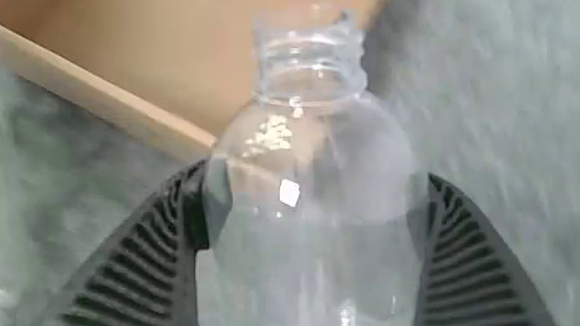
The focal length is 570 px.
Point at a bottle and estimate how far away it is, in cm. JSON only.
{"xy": [317, 201], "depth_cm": 10.7}
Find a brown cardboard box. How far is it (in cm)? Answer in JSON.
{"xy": [123, 19], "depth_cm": 30.7}
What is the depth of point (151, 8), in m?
0.311
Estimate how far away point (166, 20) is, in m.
0.308
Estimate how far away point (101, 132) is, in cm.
28.1
